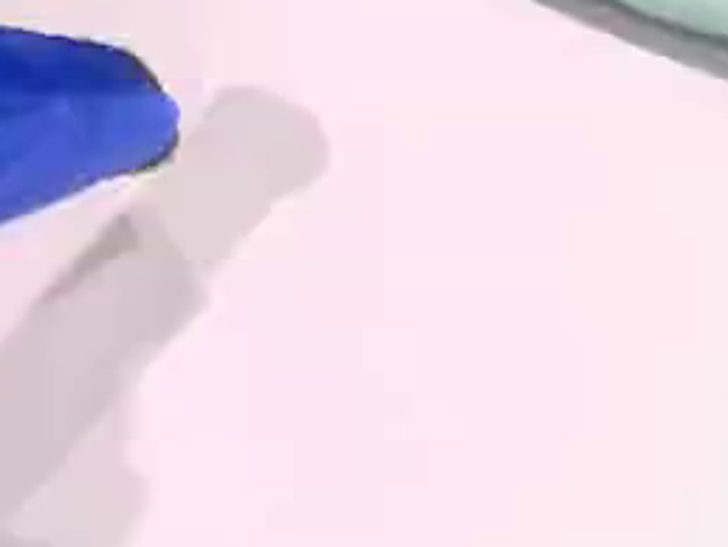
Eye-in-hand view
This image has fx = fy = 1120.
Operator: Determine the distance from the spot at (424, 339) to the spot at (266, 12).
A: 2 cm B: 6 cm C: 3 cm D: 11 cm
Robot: B: 6 cm
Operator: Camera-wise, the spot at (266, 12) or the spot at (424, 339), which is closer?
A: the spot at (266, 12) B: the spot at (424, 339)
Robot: B: the spot at (424, 339)
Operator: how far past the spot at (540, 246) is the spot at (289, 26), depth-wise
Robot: 3 cm
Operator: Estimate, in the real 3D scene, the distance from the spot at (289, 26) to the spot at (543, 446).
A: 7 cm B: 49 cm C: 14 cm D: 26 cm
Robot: A: 7 cm
